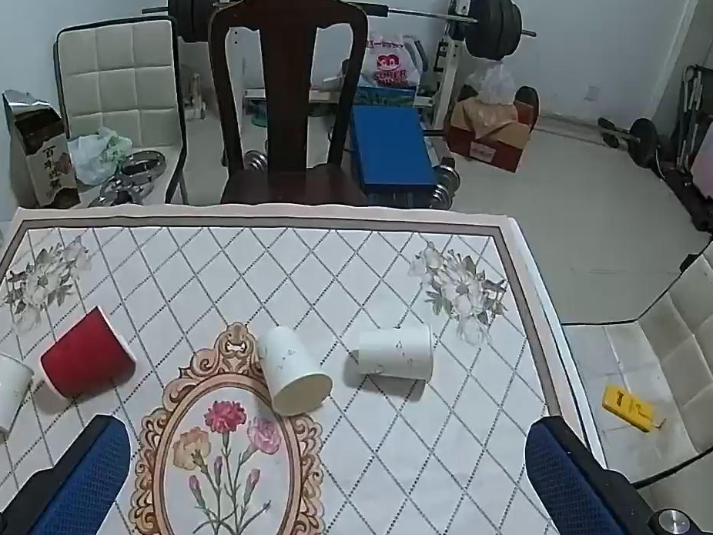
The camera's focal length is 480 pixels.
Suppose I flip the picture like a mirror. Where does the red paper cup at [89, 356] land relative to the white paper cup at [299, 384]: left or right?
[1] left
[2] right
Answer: 2
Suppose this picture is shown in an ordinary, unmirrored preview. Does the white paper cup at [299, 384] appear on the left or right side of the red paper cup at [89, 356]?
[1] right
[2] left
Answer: 1
